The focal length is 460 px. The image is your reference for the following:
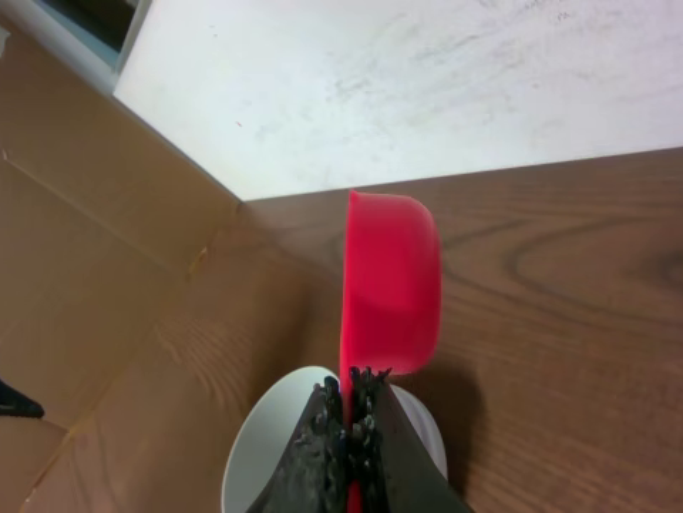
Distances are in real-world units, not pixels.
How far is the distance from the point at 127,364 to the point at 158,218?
1.042ft

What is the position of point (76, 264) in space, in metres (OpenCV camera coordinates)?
(-0.539, 0.016, 0.929)

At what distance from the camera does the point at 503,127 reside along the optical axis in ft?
1.368

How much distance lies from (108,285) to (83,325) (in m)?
0.094

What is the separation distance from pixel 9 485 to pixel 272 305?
72.0cm

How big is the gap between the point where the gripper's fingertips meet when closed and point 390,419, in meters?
0.023

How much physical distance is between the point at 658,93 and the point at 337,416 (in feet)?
1.108

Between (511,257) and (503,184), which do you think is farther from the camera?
(503,184)

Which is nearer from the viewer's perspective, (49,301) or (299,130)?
(299,130)

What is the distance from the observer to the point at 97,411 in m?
0.922

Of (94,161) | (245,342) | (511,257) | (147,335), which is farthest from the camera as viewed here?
(147,335)

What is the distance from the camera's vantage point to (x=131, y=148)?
3.168 ft

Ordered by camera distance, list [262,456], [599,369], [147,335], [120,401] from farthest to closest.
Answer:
[147,335] > [120,401] > [262,456] > [599,369]

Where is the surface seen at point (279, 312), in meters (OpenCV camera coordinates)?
(-0.083, 0.075, 0.620)

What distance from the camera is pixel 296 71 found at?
0.525m

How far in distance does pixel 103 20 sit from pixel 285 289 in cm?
60.9

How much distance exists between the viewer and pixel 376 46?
1.370ft

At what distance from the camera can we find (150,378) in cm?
82.3

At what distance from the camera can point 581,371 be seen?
0.933 feet

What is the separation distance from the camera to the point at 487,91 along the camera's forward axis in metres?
0.391

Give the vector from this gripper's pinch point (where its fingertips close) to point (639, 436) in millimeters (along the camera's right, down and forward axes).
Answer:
(158, 60, 147)

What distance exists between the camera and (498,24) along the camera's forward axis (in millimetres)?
331

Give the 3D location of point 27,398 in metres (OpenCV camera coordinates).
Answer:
(-0.261, 0.118, 0.380)

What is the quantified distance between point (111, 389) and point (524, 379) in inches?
35.25

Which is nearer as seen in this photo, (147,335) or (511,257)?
(511,257)

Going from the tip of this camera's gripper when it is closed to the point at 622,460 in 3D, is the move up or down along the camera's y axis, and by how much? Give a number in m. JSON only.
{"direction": "down", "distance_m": 0.073}

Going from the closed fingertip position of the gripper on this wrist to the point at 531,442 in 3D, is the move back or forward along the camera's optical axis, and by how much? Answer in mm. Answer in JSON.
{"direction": "forward", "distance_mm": 185}
